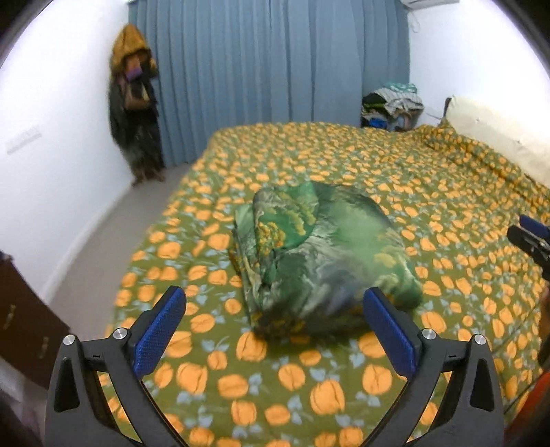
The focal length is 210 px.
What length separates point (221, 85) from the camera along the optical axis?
5.936 ft

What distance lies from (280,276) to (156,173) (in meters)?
2.316

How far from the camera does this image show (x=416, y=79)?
1.609 meters

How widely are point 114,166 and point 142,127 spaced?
0.483m

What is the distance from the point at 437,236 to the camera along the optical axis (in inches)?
16.93

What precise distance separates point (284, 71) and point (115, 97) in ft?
5.579

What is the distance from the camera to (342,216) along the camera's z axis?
0.966 ft

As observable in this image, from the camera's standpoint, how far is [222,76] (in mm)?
1749

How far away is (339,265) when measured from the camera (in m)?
0.230

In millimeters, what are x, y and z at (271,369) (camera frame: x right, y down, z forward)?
(-2, 187, 235)

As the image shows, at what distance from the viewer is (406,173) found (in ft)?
2.523

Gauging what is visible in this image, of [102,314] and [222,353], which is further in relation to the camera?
[102,314]

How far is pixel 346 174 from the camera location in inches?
29.06

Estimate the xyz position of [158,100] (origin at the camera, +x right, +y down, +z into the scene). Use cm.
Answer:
(-126.8, -141.7, 181.6)

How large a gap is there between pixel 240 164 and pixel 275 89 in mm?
1576

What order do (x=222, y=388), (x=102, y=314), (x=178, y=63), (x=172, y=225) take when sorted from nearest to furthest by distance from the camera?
(x=222, y=388) → (x=172, y=225) → (x=102, y=314) → (x=178, y=63)

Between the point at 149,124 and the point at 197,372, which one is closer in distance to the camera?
the point at 197,372

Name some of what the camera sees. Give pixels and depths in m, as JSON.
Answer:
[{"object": "bed", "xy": [430, 193], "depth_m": 0.635}]
